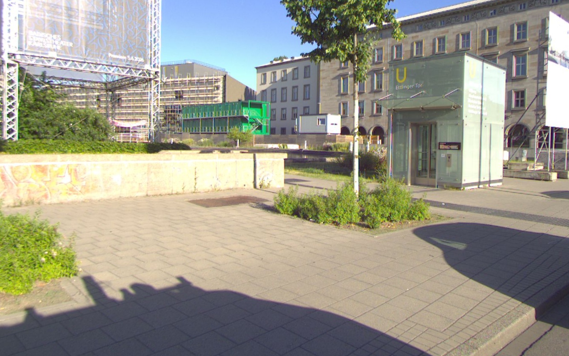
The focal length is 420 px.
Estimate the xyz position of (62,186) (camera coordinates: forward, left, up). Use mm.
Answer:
(8273, 4371, -165)

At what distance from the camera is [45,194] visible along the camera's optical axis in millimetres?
8102

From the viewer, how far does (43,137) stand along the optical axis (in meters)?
14.8

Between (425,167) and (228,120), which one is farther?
(228,120)

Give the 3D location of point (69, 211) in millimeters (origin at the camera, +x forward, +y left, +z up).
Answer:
(7234, 3679, -549)

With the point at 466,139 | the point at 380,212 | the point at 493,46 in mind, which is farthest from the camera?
the point at 493,46

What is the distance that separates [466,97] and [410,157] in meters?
2.65

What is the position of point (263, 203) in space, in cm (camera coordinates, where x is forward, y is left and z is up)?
(901, 44, -50)

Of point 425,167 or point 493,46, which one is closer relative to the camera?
point 425,167

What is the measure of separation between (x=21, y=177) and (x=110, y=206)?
68.0 inches

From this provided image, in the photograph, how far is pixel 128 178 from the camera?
915cm

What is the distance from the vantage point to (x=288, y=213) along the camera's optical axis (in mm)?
7943

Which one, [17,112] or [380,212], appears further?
[17,112]

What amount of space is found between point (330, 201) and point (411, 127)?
27.1 feet

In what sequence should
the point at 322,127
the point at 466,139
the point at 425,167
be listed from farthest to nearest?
the point at 322,127 > the point at 425,167 > the point at 466,139

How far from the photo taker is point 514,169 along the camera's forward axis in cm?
1900

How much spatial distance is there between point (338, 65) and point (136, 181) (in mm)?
69097

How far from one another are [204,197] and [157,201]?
103 centimetres

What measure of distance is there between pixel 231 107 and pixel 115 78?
59.4 meters

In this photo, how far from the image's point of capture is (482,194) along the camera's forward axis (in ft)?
38.7

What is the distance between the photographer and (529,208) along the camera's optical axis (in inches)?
376

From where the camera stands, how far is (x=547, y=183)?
1551cm

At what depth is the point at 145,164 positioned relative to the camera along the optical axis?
938 centimetres
